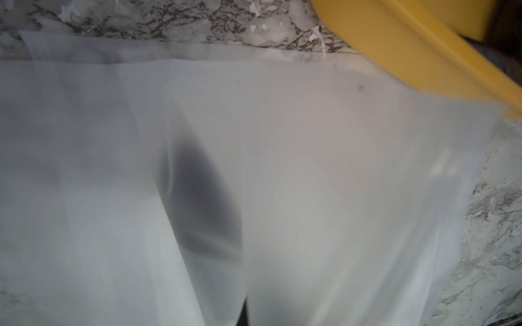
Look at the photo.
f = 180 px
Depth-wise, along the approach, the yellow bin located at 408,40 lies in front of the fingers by 8.9 centimeters.
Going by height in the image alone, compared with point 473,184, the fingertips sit lower.
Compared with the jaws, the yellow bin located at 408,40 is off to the right.
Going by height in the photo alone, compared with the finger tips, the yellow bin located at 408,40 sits higher.
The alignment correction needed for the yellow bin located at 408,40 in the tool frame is 10.1 centimeters right and 10.4 centimeters up.
